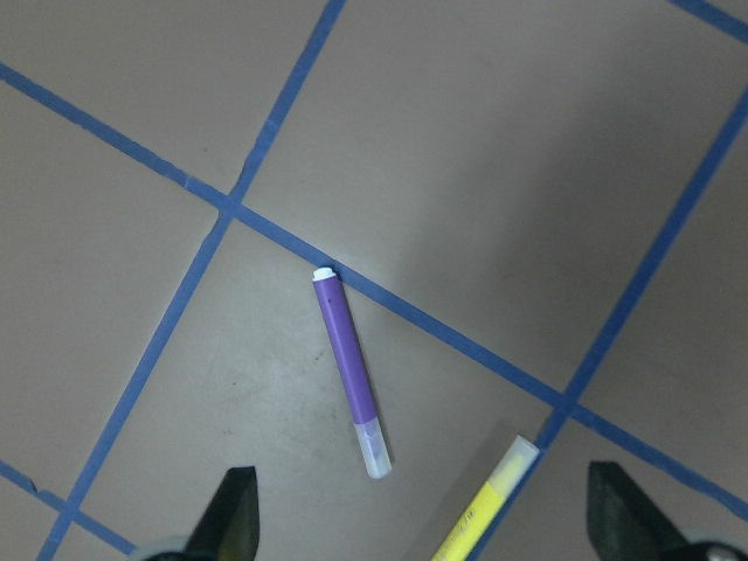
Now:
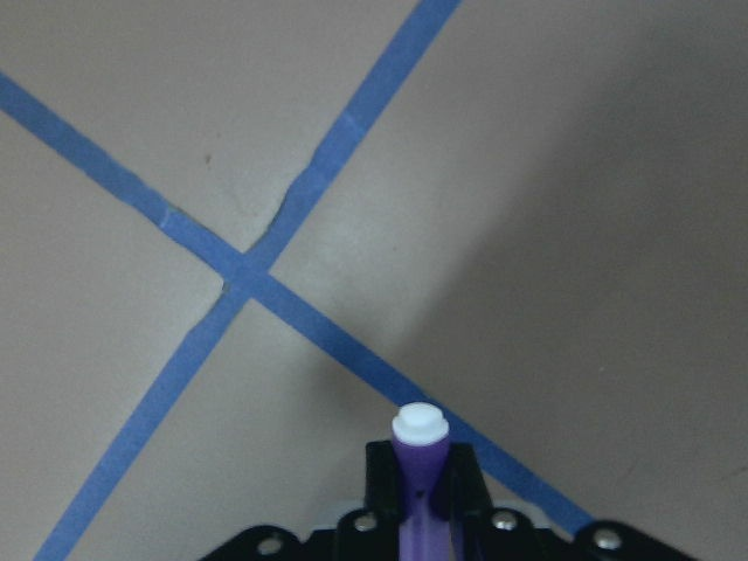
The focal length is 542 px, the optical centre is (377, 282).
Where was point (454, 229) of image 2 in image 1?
[330, 168]
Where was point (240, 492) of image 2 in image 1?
[238, 328]
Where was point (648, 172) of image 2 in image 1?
[419, 127]
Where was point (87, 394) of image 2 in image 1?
[152, 283]
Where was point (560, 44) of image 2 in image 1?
[366, 73]
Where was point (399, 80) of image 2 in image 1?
[293, 99]
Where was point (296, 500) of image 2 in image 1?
[268, 329]
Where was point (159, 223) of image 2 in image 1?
[184, 185]
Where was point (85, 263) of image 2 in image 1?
[148, 211]
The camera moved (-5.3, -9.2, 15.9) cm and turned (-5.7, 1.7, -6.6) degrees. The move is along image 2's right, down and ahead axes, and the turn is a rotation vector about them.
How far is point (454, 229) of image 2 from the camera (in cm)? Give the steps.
In image 1: (330, 168)
Lens distortion: small
Without the rotation = (330, 168) rotated by (5.7, -1.7, 6.6) degrees = (329, 104)
Parallax in x = 329 - 454 = -125 px
Pixels from centre = 329 - 377 = -48 px
Depth = (focal length * move right - pixels from centre * move ahead) / parallax = (542 * (-5.3) - (-48) * 15.9) / (-125) = (-2872.6 - (-763.2)) / (-125) = -2109.4 / (-125) = 16.9 cm
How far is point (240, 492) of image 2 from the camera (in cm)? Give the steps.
In image 1: (238, 328)
Lens distortion: small
Without the rotation = (238, 328) rotated by (5.7, -1.7, 6.6) degrees = (220, 257)
Parallax in y = 257 - 492 = -235 px
Pixels from centre = 257 - 282 = -25 px
Depth = (focal length * move down - pixels from centre * move ahead) / parallax = (542 * (-9.2) - (-25) * 15.9) / (-235) = (-4986.4 - (-397.5)) / (-235) = -4588.9 / (-235) = 19.5 cm
